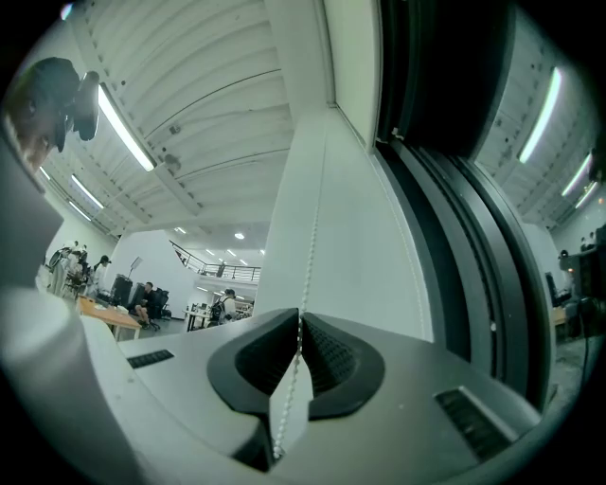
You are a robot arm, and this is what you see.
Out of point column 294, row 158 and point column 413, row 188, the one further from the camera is point column 294, row 158.
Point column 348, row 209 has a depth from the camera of 10 in.
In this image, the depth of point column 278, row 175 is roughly 54 in.
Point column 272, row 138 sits 40 in from the camera.
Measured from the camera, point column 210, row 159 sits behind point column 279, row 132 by 9 in.
